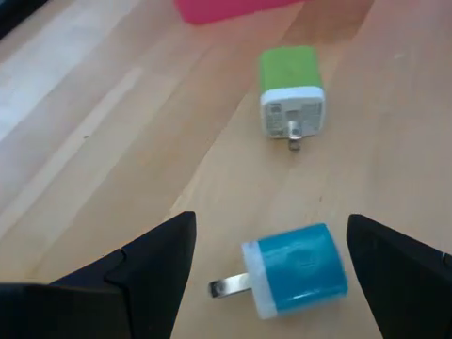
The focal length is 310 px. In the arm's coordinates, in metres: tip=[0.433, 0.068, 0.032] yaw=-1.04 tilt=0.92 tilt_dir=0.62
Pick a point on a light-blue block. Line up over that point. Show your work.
Light-blue block: at (298, 273)
Going straight down, the gripper lands at: (271, 236)
Gap right in the picture ≈ 0.009 m
Gap up in the picture ≈ -0.014 m
Picture right, in the arm's axes = (cos(yaw), sin(yaw)) = (cos(-1.04), sin(-1.04)) = (0.506, -0.862)
Picture up, in the arm's axes = (-sin(yaw), cos(yaw)) = (0.862, 0.506)
Move = gap right × picture right + gap up × picture up = 0.009 × (0.506, -0.862) + (-0.014) × (0.862, 0.506) = (-0.008, -0.015) m
New position = tip + move = (0.433, 0.068) + (-0.008, -0.015) = (0.425, 0.053) m
Distance to move = √((-0.008)² + (-0.015)²) = 0.017 m
Already lined up (within 0.02 m)? 0.017 < 0.02, so yes
